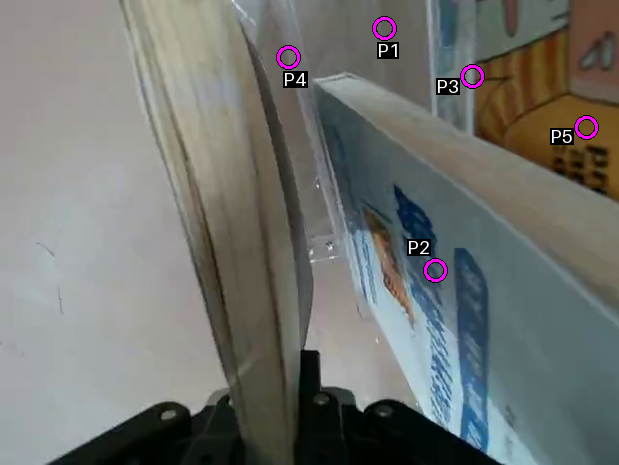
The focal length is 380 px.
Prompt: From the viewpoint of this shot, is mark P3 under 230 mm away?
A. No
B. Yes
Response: B.

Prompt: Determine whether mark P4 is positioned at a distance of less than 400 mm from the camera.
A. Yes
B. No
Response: A.

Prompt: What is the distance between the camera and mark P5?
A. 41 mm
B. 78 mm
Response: B.

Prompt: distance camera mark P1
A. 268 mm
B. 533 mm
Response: A.

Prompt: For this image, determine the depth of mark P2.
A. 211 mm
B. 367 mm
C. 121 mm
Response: C.

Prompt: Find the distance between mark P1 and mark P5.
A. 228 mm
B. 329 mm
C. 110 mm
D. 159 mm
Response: A.

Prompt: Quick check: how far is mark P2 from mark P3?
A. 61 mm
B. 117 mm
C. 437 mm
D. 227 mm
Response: A.

